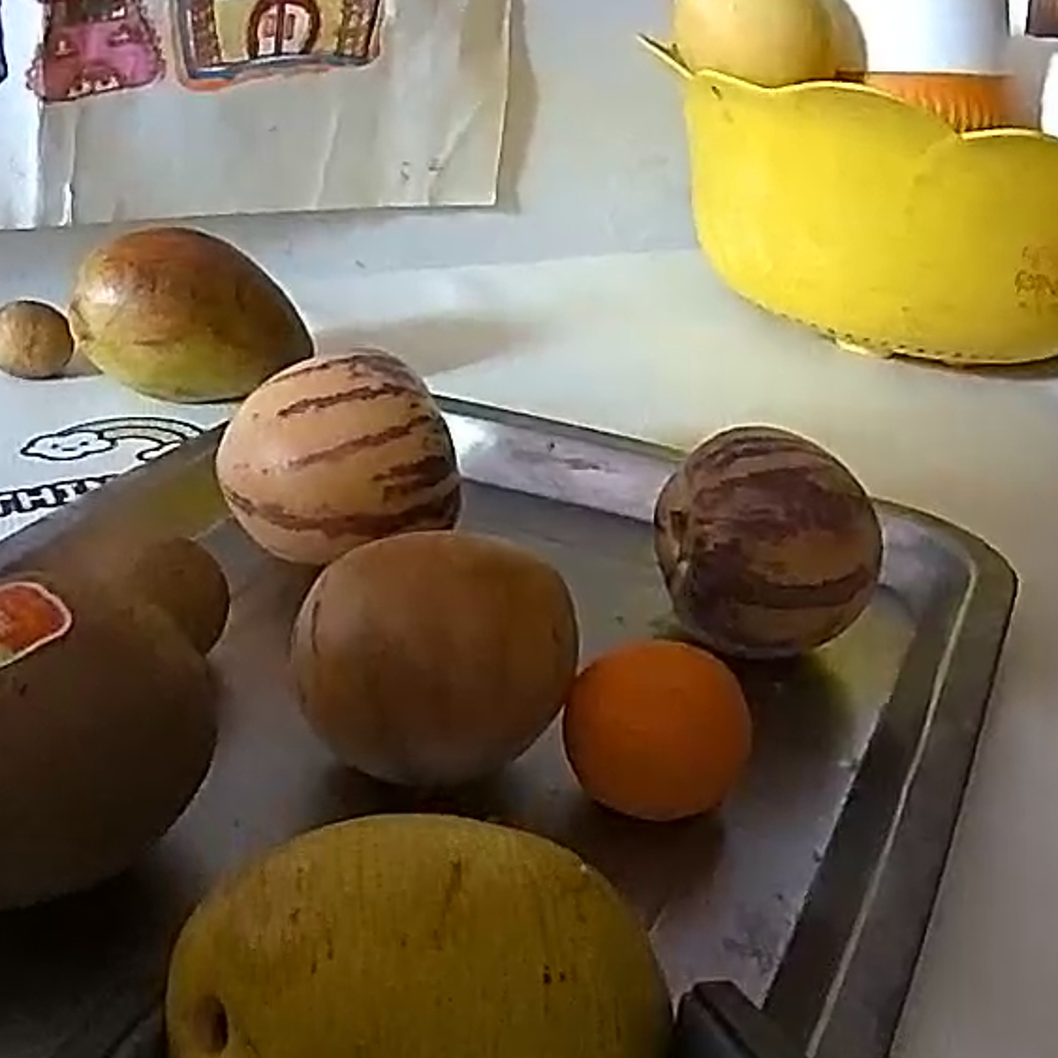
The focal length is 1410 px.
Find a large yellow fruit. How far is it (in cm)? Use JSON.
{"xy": [418, 1028], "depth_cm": 12.2}
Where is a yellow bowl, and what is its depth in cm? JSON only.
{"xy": [899, 232], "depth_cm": 42.9}
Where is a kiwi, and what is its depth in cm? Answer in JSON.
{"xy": [12, 784], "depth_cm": 19.3}
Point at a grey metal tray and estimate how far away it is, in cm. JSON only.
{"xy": [805, 893], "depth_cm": 22.9}
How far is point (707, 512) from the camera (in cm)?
28.1
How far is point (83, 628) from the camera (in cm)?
20.2
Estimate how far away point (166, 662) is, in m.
0.210
